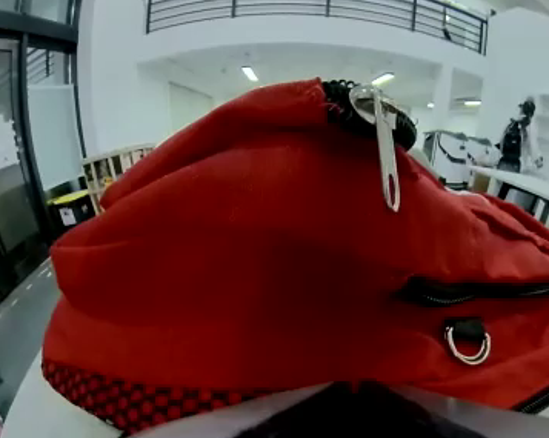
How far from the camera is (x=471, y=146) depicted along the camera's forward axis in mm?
2937

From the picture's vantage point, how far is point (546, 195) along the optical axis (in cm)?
54.0

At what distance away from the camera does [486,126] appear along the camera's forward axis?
10.235 ft

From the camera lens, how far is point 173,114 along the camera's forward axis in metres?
5.447

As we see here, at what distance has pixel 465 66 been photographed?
318.4 centimetres

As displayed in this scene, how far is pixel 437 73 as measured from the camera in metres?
3.685

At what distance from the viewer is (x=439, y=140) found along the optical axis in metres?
3.040
